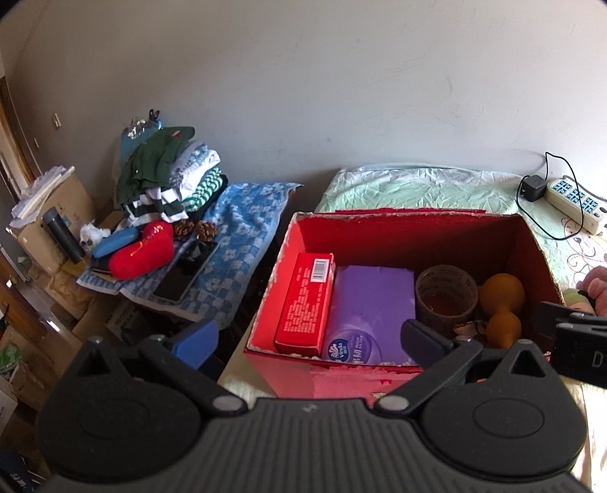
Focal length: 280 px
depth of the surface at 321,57 51.3 cm or so.
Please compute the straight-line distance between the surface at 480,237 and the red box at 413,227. roughly 9.0 cm
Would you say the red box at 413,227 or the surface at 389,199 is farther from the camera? The surface at 389,199 sits farther back.
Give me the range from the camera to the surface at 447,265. Somewhere near 32.3 cm.
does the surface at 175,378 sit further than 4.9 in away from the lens no
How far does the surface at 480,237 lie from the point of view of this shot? It's about 30.4 cm away.
